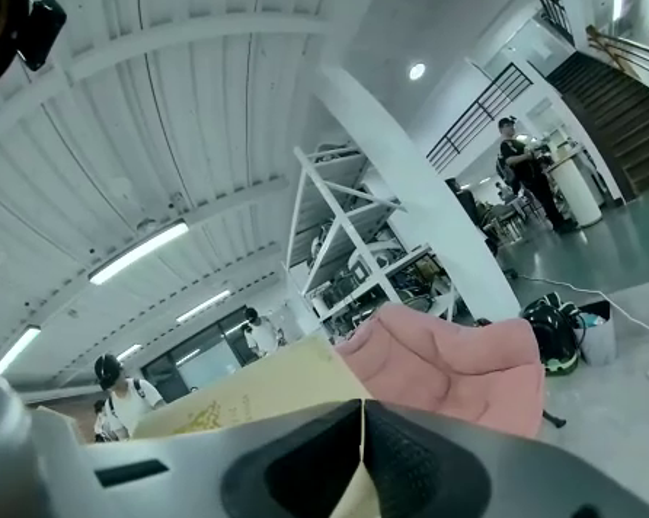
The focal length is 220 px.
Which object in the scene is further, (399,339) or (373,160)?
(373,160)

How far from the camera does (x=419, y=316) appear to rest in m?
0.964

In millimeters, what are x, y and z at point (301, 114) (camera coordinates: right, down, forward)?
(-256, -1428, 2045)

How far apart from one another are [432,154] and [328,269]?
261.51 inches

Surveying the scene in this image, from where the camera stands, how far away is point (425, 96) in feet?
18.907

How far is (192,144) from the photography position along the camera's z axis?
189.9cm

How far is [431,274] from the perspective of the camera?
14.366ft

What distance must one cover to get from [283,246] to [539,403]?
4.651 metres

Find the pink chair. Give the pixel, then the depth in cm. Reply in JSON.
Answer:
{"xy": [462, 365], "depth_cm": 71.1}

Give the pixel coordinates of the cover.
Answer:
(248, 399)

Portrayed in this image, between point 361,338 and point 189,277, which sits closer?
point 361,338

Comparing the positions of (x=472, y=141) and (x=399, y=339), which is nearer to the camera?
(x=399, y=339)

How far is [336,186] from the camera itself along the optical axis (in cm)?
141.2

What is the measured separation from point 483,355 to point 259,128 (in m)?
2.652

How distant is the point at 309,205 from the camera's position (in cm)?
192.8

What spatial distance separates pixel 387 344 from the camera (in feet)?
3.142

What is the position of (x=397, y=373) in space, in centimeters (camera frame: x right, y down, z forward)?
(31.6, 50.3, 84.6)

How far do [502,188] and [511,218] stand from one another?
3.378 ft

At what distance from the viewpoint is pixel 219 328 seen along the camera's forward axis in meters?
5.248
